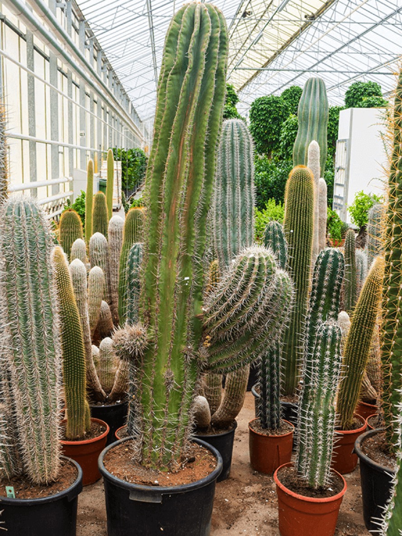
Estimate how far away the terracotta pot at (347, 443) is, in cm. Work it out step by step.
Edge pixels: (355, 414), (340, 473)
Real span ~ 38.7 cm
Span in pixels = sqrt((355 - 340)**2 + (473 - 414)**2) = 61 px
Focal length ~ 540 px
Depth = focal length * real span / span in pixels = 540 * 38.7 / 61 = 342.6 cm
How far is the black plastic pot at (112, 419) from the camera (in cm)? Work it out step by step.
Edge pixels: (108, 404), (107, 445)
Real span ~ 26.3 cm
Span in pixels = sqrt((108 - 107)**2 + (445 - 404)**2) = 41 px
Depth = focal length * real span / span in pixels = 540 * 26.3 / 41 = 346.4 cm
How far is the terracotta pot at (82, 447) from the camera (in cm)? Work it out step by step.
Edge pixels: (91, 417), (91, 484)
Real span ~ 37.7 cm
Span in pixels = 484 - 417 = 67 px
Depth = focal length * real span / span in pixels = 540 * 37.7 / 67 = 303.9 cm
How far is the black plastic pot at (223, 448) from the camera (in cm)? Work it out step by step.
Edge pixels: (217, 429), (217, 482)
Real span ~ 31.3 cm
Span in pixels = 482 - 429 = 53 px
Depth = focal length * real span / span in pixels = 540 * 31.3 / 53 = 318.9 cm
